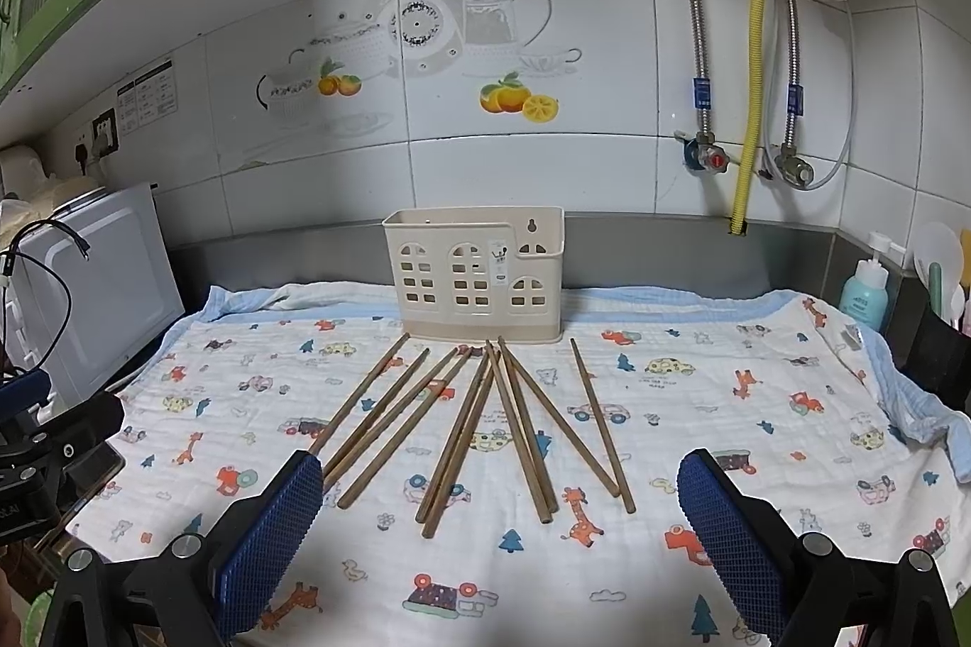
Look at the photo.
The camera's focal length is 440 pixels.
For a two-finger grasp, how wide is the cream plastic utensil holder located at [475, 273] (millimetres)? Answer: 189 millimetres
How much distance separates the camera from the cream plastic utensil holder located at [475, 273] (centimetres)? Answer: 46.4 centimetres
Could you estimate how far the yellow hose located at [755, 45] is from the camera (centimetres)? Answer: 37.8 centimetres
